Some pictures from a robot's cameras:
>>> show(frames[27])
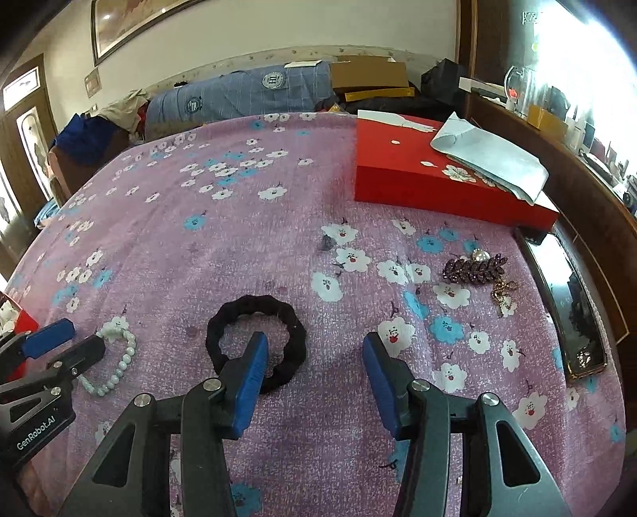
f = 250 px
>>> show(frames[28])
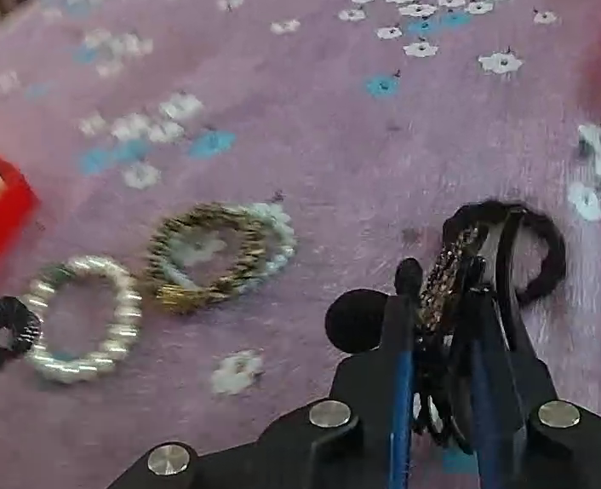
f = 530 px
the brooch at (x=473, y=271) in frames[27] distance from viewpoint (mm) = 147
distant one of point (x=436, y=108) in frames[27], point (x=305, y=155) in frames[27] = point (x=436, y=108) in frames[27]
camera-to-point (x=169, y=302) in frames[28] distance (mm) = 234
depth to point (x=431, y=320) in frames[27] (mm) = 132
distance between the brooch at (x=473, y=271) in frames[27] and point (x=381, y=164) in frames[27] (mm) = 114
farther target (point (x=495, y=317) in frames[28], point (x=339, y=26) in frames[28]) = point (x=339, y=26) in frames[28]
